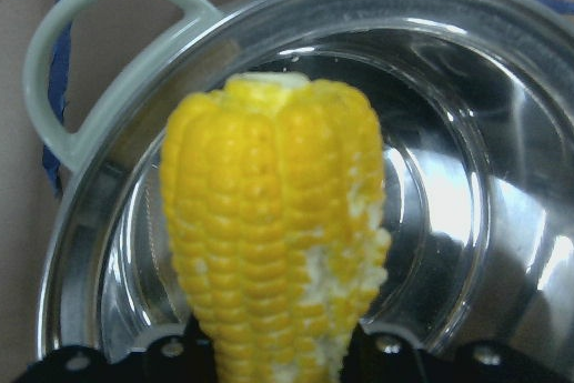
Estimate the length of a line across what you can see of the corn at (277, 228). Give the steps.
Real span ≈ 5.3 cm
Opposite edges: (170, 237), (381, 220)
Span in pixels = √((381 - 170)² + (237 - 220)²) = 212 px
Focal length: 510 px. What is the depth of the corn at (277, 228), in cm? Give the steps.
Distance = focal length · real span / span in pixels = 510 · 5.3 / 212 = 12.8 cm
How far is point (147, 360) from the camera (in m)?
0.12
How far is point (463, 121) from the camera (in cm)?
24.5
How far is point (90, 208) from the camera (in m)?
0.17
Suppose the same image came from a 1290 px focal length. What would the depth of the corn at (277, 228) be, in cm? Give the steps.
Distance = focal length · real span / span in pixels = 1290 · 5.3 / 212 = 32.2 cm
